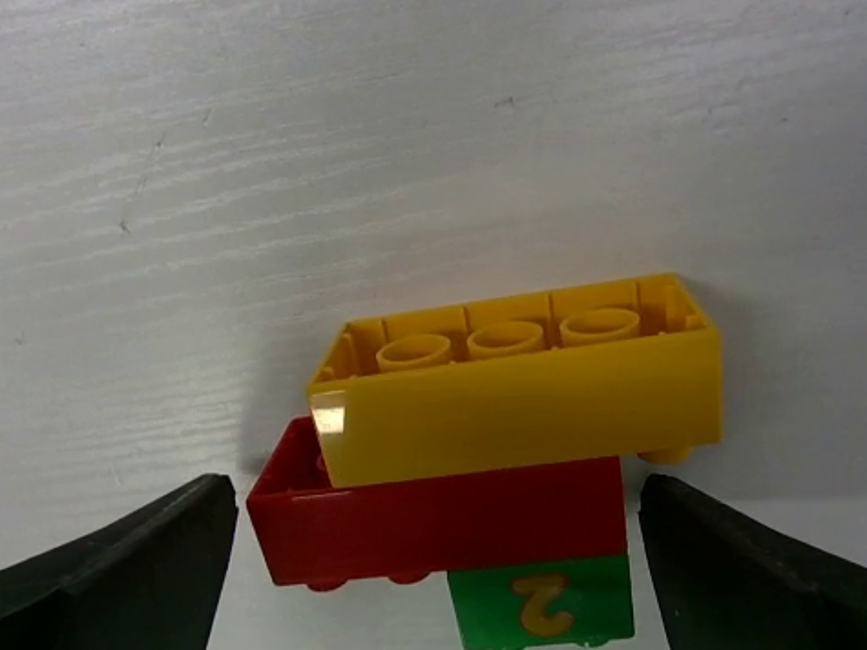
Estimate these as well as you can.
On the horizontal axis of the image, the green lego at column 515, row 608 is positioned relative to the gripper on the right.
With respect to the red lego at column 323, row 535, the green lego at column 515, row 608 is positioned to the right in the frame.
